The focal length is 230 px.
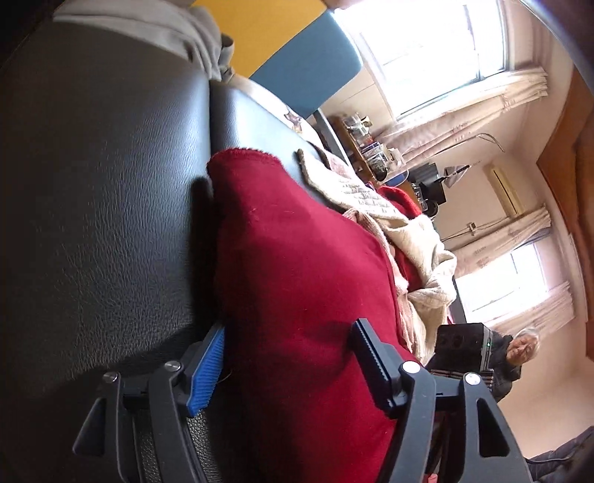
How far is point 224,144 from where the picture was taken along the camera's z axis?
0.700 ft

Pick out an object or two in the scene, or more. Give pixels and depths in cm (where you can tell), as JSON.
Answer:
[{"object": "black leather sofa", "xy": [104, 185], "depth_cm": 10.1}, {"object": "dark red garment", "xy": [297, 242]}, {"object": "person", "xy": [520, 349]}]

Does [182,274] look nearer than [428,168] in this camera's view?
Yes

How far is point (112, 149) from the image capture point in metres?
0.108

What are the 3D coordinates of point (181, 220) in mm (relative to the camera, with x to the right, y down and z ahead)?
(-73, -27, 139)

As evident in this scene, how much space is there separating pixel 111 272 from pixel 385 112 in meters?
1.862

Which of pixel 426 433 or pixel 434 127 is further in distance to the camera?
pixel 434 127

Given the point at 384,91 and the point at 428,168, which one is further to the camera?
the point at 428,168

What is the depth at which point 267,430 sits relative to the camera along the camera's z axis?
0.091 metres

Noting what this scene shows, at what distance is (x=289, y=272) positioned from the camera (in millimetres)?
117

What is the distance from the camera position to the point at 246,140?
0.812ft

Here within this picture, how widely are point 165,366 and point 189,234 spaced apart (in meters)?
0.092

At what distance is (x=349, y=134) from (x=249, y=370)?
1.490 m

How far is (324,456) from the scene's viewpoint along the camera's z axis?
7.8cm

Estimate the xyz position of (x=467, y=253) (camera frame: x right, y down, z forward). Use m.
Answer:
(2.317, -0.114, 2.402)

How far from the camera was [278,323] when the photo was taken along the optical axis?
0.107m

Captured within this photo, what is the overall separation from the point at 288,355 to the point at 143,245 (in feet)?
0.326

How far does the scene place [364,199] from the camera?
44.2cm
